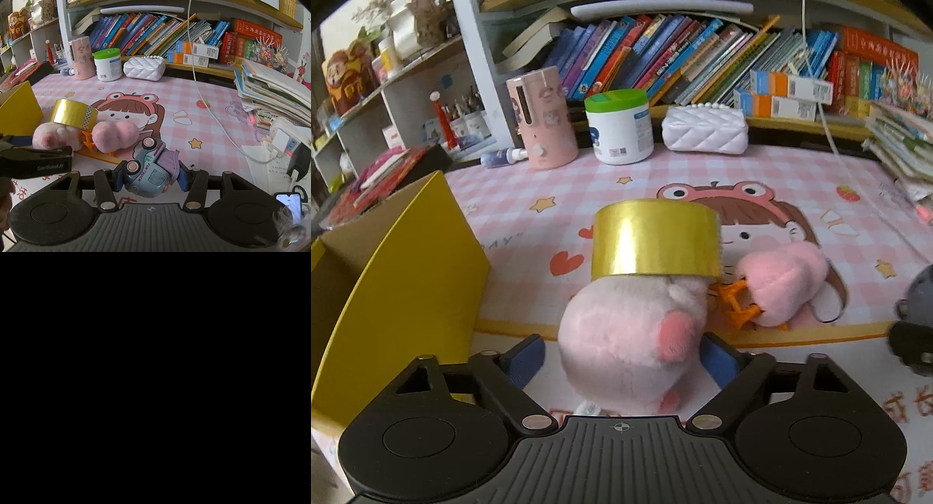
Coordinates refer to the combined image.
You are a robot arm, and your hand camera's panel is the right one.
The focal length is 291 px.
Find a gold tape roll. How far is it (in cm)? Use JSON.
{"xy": [655, 241], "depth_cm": 15.1}
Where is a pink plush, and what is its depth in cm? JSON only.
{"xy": [629, 345], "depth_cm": 11.9}
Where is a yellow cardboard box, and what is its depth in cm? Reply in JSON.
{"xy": [396, 279], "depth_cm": 14.0}
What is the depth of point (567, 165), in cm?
43.0
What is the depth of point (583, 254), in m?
0.273
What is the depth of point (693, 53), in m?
0.392
